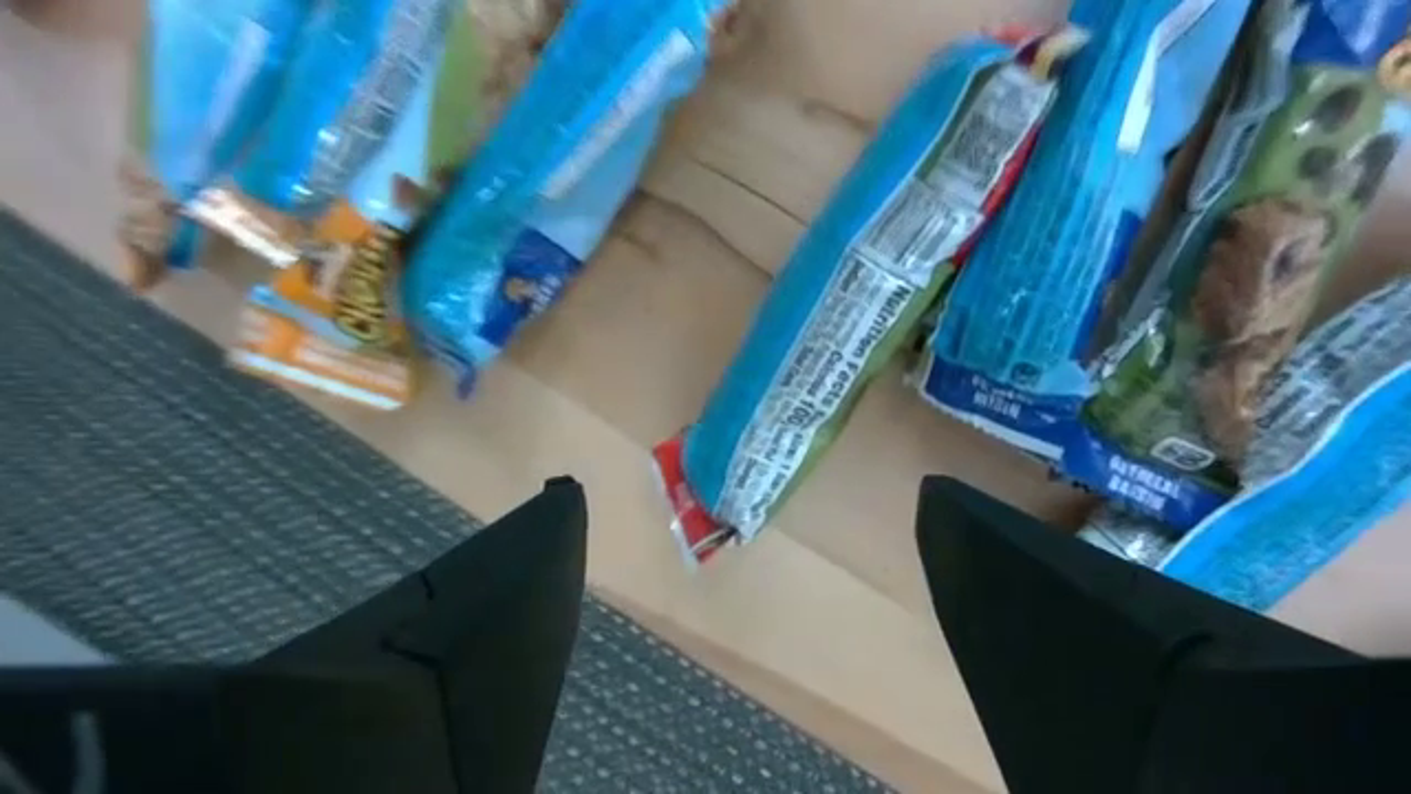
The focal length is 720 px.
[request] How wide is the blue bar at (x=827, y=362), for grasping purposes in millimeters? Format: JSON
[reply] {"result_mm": 30}
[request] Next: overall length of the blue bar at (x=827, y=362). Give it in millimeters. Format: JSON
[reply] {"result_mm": 124}
